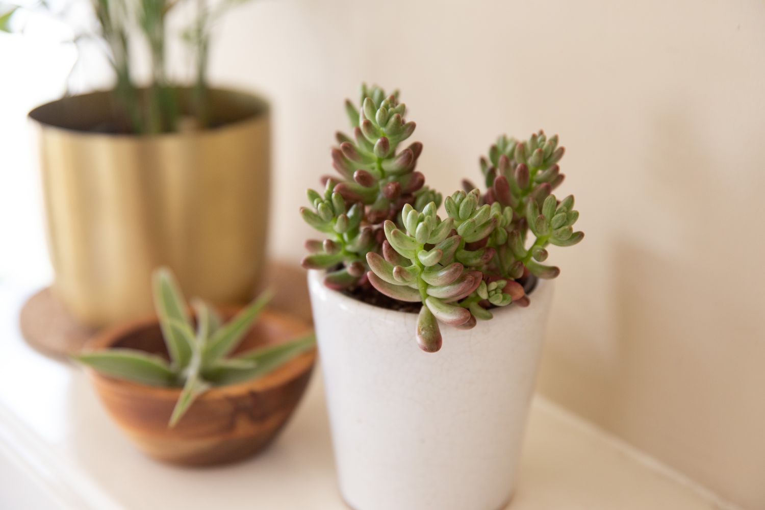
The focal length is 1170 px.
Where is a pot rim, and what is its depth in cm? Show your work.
Location: (254, 116)
Edge pixels: (29, 118), (270, 111)
Apparent size = √((270 − 29)² + (118 − 111)²) = 241 px
Actual size ≈ 13.3 cm
Distance from the camera = focal length × actual size / apparent size = 1170 × 13.3 / 241 = 64.6 cm
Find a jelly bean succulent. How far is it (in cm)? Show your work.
Location: (427, 241)
Edge pixels: (310, 198), (578, 241)
Apparent size = √((578 − 310)² + (241 − 198)²) = 271 px
Actual size ≈ 10.9 cm
Distance from the camera = focal length × actual size / apparent size = 1170 × 10.9 / 271 = 47.1 cm
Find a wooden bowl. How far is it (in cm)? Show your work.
Location: (215, 408)
Edge pixels: (106, 408), (305, 387)
Apparent size = √((305 − 106)² + (408 − 387)²) = 200 px
Actual size ≈ 9.1 cm
Distance from the camera = focal length × actual size / apparent size = 1170 × 9.1 / 200 = 53.2 cm
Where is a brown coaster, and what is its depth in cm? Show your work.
Location: (74, 334)
Edge pixels: (21, 329), (306, 288)
Apparent size = √((306 − 21)² + (329 − 288)²) = 288 px
Actual size ≈ 16.3 cm
Distance from the camera = focal length × actual size / apparent size = 1170 × 16.3 / 288 = 66.2 cm
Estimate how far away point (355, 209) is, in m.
0.47
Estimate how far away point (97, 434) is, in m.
0.57
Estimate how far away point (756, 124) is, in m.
0.48
